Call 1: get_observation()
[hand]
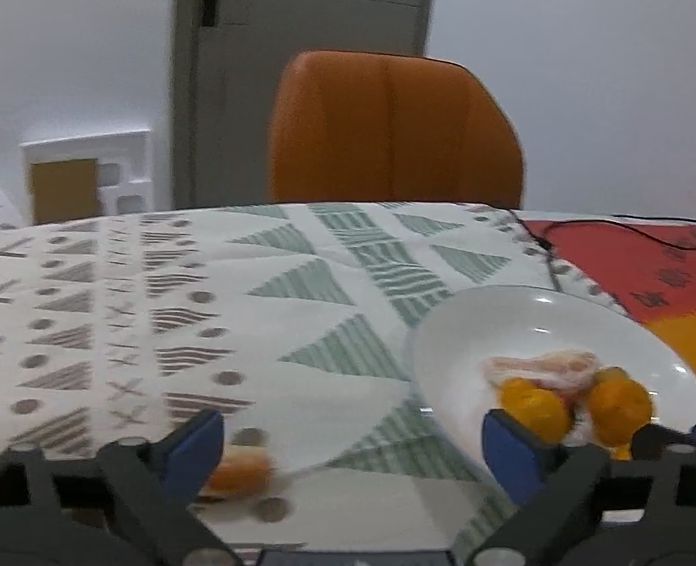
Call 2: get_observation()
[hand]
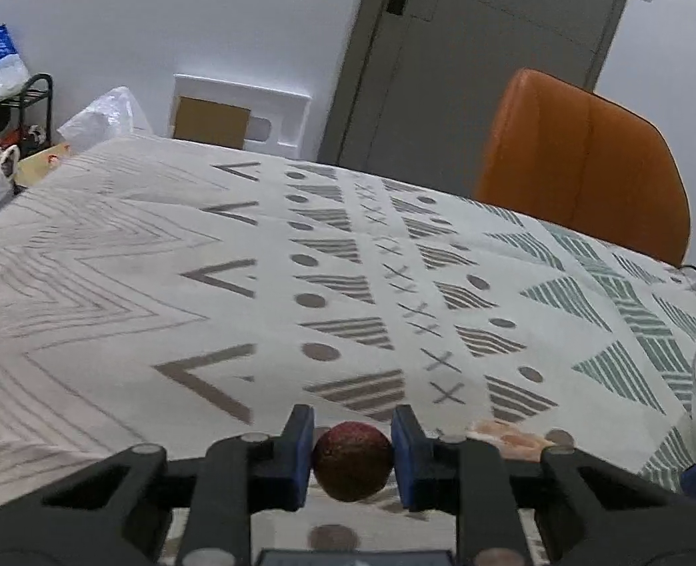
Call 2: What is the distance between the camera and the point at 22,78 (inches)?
Approx. 51.6 inches.
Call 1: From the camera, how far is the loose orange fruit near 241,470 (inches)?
Approx. 8.6 inches.
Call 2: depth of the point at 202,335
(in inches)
Approx. 8.9 inches.
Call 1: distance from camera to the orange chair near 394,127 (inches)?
Approx. 32.3 inches.
